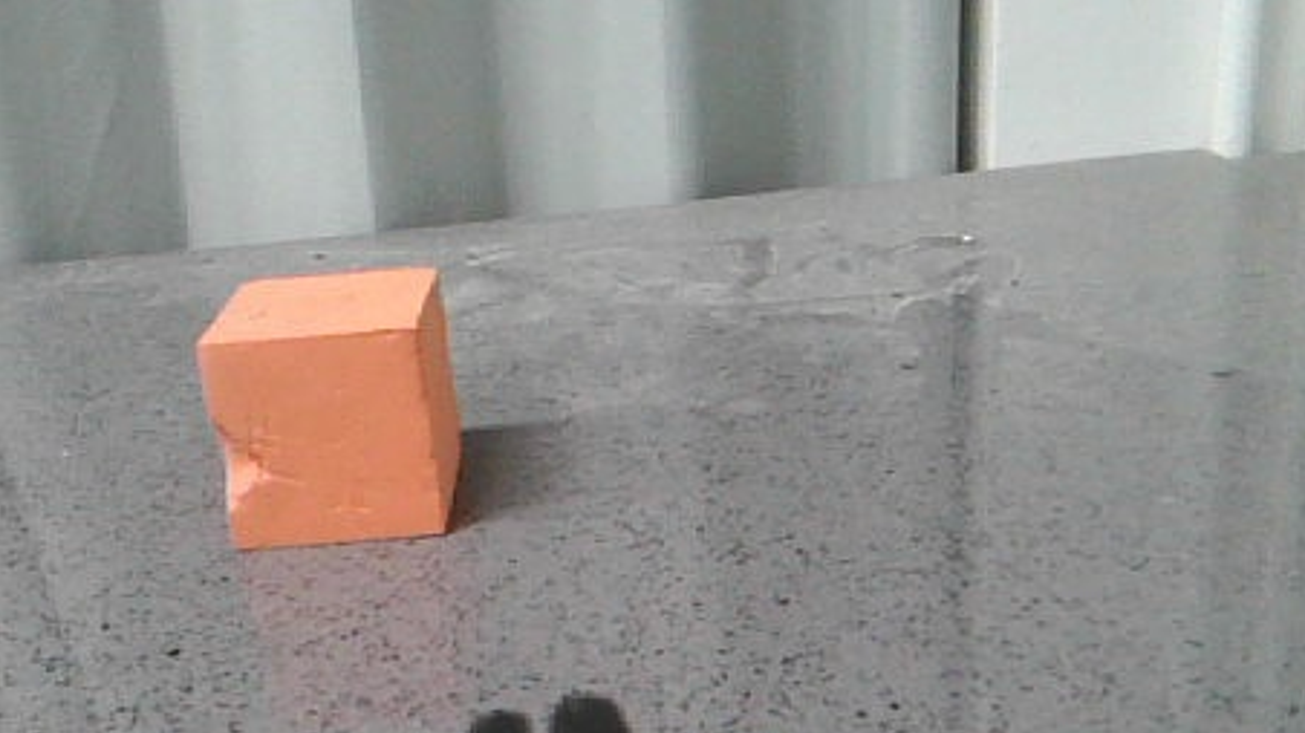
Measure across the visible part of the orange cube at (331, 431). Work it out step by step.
True size ≈ 7.9 cm
Edges: (318, 277), (341, 541)
Apparent size = √((341 − 318)² + (541 − 277)²) = 265 px
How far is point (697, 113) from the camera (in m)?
0.715
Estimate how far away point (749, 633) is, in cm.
33.0
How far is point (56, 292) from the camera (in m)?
0.679
